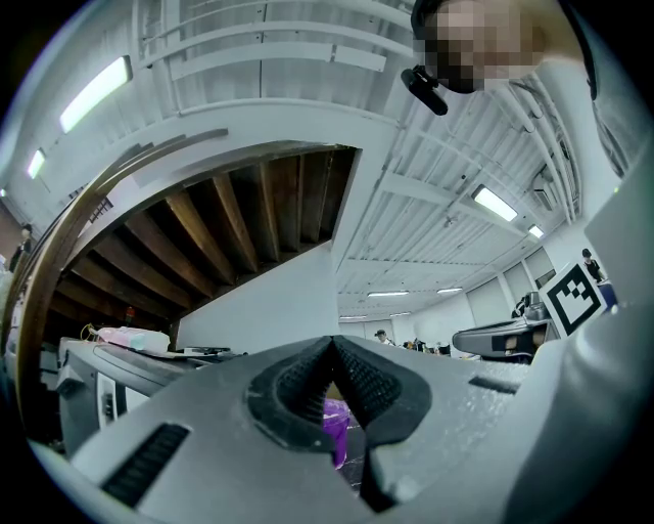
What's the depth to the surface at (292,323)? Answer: The surface at (292,323) appears at a camera distance of 1.56 metres.
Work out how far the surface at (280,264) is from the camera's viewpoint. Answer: The surface at (280,264) appears at a camera distance of 1.79 metres.
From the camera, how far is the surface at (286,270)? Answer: The surface at (286,270) lies at roughly 1.82 metres from the camera.
